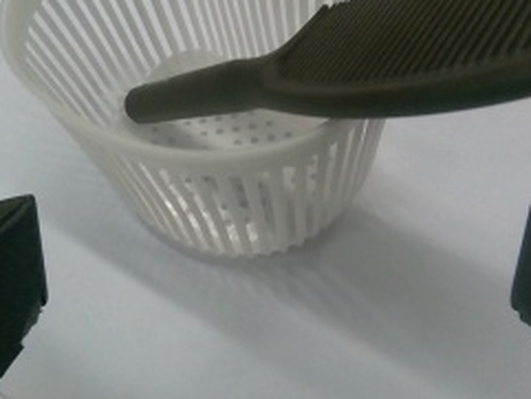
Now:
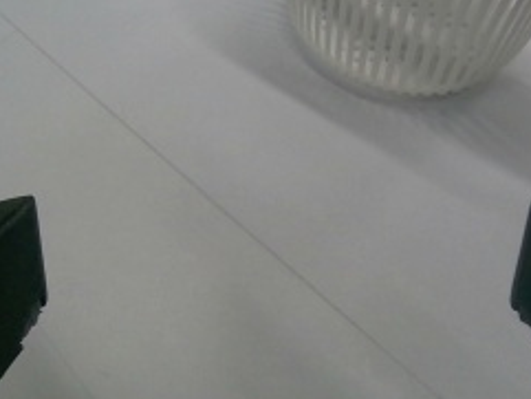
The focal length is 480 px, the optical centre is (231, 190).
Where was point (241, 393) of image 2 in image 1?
out of view
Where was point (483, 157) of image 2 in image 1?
[334, 325]
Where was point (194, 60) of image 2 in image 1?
hidden
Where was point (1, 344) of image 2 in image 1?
on the gripper
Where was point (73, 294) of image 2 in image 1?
out of view
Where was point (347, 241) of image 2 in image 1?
out of view
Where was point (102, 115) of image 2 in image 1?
out of view
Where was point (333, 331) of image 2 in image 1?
out of view
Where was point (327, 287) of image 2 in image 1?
out of view
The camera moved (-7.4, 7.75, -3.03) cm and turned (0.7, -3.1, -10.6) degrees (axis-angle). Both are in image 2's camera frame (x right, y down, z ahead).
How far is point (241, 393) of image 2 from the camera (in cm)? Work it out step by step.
Match in image 1: out of view, so can't triangulate
Depth by eye ≈ 17.9 cm
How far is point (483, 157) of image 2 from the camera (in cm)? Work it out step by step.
Match in image 1: (334, 325)
Lens distortion: small
Without the rotation = (334, 325) rotated by (-0.7, 3.1, 10.6) degrees = (334, 352)
Parallax in y = 352 − 157 = 195 px
Pixels from centre = 352 − 190 = 162 px
Depth = (focal length × move down − pixels from centre × move ahead) / parallax = (480 × 7.75 − 162 × (-3.03)) / 195 = (3720 − (-490.86)) / 195 = 4210.86 / 195 = 21.6 cm
